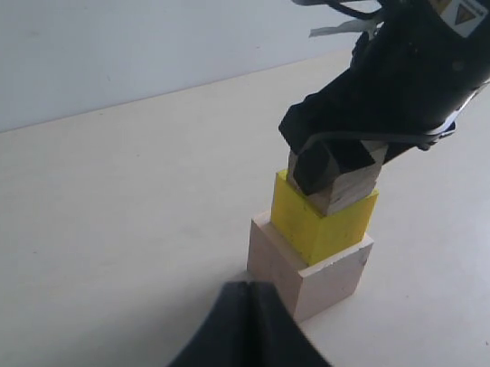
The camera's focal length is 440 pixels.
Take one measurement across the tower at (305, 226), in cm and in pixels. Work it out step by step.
Actual size: about 10.5 cm
Opposite edges: (252, 219), (368, 235)
Size in pixels = sqrt((368 - 252)^2 + (235 - 219)^2) = 117 px
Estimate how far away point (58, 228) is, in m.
0.486
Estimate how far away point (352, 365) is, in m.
0.395
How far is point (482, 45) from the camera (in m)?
0.222
